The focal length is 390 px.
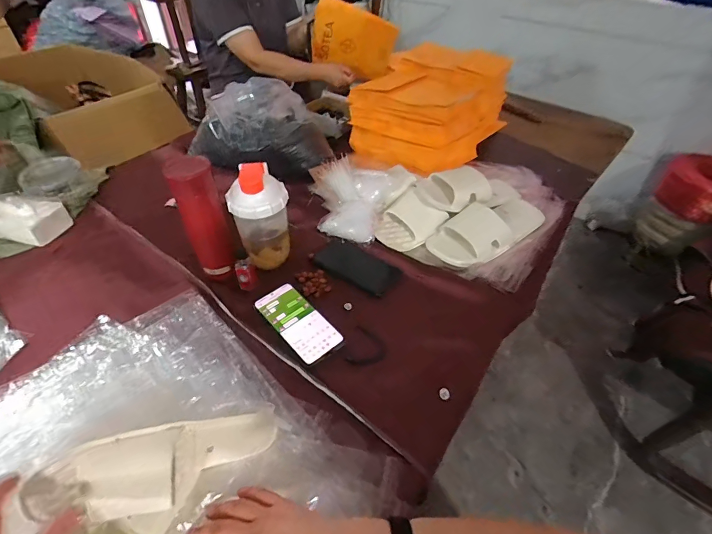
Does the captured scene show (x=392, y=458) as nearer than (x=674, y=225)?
Yes

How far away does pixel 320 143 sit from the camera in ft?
3.140

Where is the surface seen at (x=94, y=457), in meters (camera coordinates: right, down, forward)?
(-0.238, 0.174, 0.354)

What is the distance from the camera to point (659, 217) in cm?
195.6

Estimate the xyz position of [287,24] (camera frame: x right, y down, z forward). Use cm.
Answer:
(-27.5, -97.8, 157.0)

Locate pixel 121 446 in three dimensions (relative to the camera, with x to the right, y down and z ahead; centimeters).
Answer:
(-22.2, 16.9, 36.8)

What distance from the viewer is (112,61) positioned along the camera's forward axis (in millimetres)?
1923

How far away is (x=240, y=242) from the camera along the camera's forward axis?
0.696 meters

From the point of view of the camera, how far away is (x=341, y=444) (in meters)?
0.499

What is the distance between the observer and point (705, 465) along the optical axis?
117.5cm

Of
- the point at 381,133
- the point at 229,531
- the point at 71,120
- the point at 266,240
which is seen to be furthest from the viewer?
the point at 71,120

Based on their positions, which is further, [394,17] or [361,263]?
[394,17]

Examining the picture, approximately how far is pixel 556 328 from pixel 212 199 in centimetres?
162.6

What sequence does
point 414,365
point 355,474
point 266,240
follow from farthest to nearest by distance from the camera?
point 266,240 → point 414,365 → point 355,474

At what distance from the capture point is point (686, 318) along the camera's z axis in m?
1.102

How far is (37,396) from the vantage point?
0.511 meters

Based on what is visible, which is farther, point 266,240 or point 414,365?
point 266,240

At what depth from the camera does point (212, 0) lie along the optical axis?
1305 mm

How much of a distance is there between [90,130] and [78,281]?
3.015ft

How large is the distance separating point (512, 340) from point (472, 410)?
0.416 meters

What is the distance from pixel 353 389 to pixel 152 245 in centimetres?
51.6

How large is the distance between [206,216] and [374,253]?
307 millimetres

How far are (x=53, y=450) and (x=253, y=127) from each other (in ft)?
2.376
